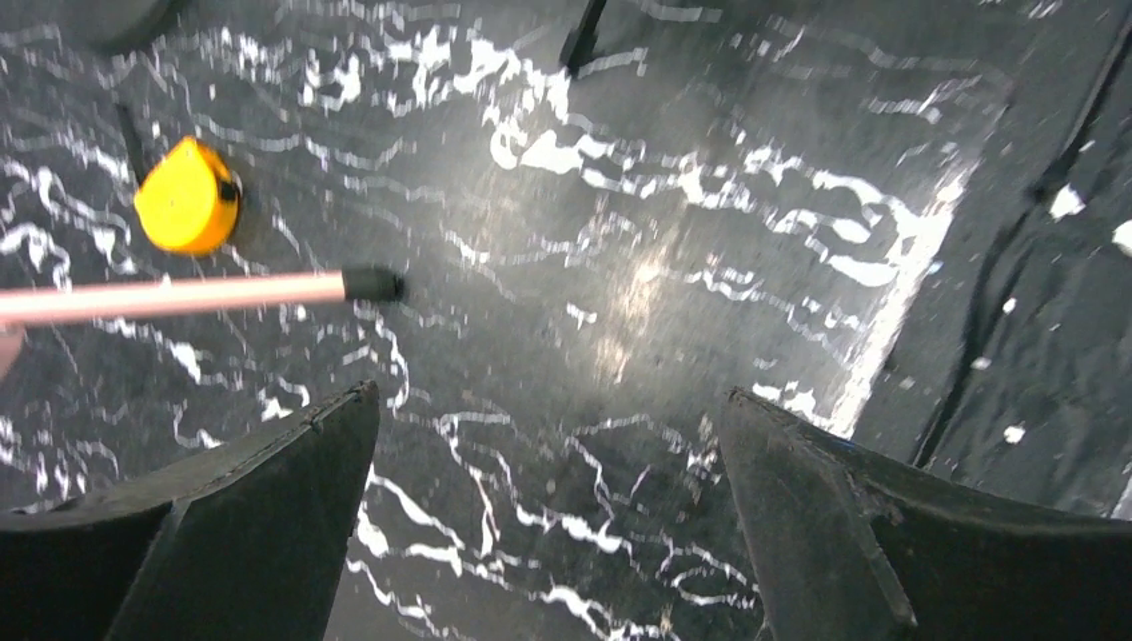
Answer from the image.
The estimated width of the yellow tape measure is 6cm.
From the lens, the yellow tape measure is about 33cm away.
